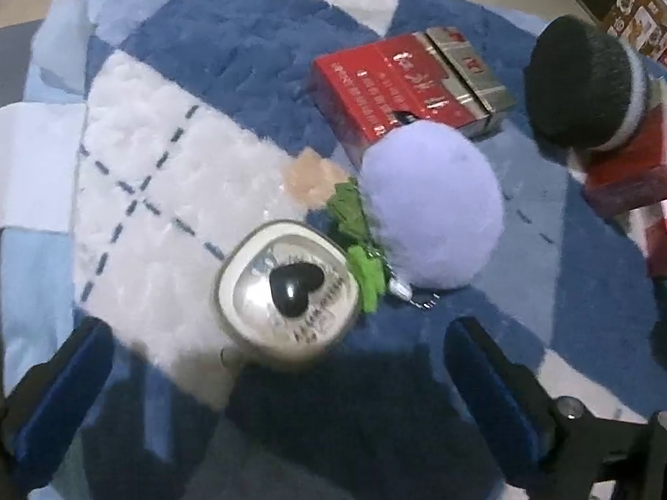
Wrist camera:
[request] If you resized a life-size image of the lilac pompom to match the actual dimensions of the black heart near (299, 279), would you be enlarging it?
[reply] no
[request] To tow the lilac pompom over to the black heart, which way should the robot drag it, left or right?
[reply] left
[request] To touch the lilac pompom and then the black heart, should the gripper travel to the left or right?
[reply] left
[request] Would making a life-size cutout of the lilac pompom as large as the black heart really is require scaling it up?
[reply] no
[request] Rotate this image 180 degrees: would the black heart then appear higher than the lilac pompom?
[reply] yes
